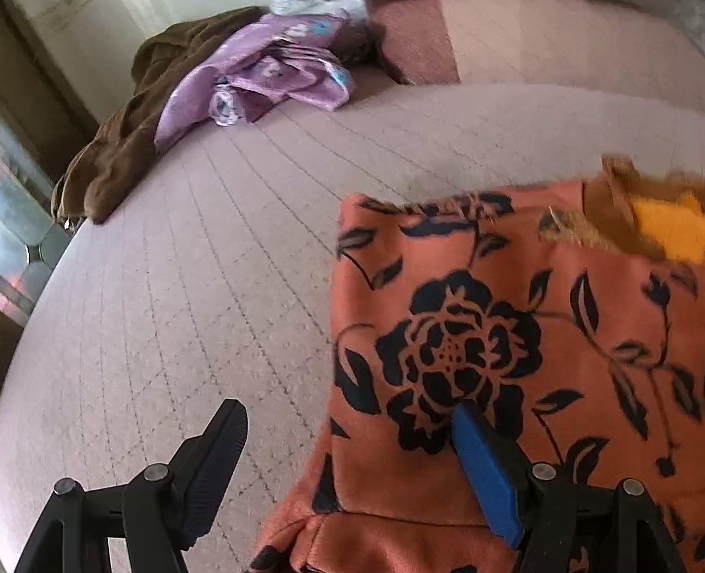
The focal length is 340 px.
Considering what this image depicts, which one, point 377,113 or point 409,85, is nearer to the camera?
point 377,113

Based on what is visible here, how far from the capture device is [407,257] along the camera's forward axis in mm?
157

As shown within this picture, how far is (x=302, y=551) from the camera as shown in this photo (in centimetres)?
8.7

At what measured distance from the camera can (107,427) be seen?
0.586 feet

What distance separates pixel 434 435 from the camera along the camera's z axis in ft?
0.353

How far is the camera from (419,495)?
0.305 ft

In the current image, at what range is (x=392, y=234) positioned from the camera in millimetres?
168

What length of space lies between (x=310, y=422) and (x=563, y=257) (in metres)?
0.151

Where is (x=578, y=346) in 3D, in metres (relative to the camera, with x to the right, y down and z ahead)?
(0.099, 0.024, 0.123)

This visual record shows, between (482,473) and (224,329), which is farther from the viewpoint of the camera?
(224,329)

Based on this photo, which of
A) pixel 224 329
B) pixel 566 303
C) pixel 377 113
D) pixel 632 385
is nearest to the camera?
pixel 632 385

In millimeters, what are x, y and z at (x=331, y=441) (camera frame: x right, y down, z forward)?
(-7, 54, 110)

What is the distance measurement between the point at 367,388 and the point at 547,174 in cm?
20.7

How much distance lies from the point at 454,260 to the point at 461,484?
95 millimetres

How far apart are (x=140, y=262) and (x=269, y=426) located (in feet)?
0.756

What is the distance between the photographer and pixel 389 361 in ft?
0.404

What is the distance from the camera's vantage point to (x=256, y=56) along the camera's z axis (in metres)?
0.316

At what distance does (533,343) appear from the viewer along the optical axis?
0.128 m

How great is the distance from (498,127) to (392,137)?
0.324 ft

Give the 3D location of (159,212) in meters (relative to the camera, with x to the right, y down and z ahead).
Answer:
(-0.216, -0.087, 0.331)

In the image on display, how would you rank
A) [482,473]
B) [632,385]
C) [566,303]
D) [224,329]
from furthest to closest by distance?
[224,329] > [566,303] > [632,385] > [482,473]

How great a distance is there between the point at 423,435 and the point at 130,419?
0.191 metres

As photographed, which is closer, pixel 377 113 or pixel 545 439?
pixel 545 439
